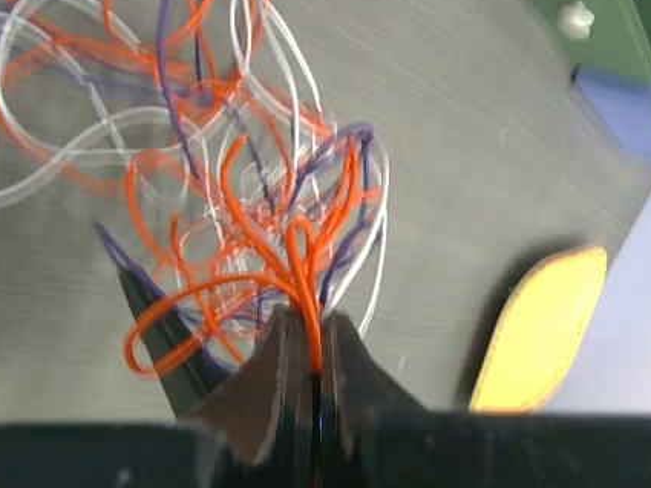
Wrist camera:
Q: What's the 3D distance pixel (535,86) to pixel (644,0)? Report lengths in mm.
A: approx 103 millimeters
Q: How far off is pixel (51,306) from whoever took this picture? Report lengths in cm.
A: Looks like 25.9 centimeters.
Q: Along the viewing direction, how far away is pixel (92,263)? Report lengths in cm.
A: 26.3 centimeters from the camera.
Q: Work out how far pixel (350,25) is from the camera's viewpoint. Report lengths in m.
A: It's roughly 0.304 meters from the lens.
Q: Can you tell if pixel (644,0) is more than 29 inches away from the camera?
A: no
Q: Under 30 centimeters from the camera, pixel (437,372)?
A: no
